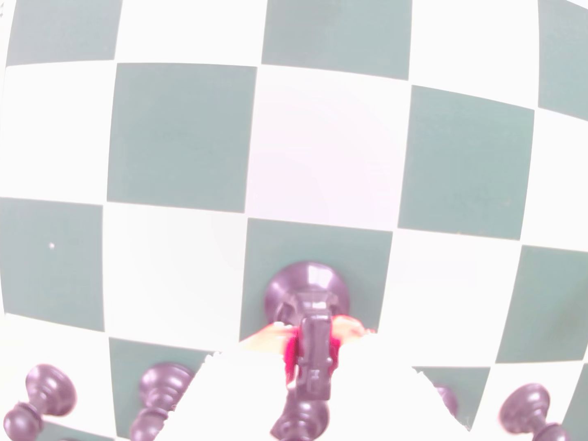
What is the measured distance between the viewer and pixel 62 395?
0.424 ft

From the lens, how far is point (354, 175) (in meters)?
0.124

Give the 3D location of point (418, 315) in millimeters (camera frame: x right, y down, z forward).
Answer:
(34, 26, 131)

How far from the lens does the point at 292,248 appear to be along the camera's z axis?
0.416 ft

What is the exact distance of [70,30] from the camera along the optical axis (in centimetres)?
11.5

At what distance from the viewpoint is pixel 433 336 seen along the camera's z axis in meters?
0.132

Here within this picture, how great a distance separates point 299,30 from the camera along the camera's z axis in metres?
0.117

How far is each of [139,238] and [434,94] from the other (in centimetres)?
8.4

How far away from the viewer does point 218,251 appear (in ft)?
0.415

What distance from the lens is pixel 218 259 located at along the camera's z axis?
12.7 centimetres

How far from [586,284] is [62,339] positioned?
0.160m

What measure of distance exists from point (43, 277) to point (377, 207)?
9.4cm

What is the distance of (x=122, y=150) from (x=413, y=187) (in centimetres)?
7.4

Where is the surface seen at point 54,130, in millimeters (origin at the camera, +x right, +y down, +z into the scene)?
(-64, -25, 120)

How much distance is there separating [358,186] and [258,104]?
3.2 centimetres

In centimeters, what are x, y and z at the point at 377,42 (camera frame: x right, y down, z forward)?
(2.1, -4.5, 11.8)

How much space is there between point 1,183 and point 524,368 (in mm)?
165

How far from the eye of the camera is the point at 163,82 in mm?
119
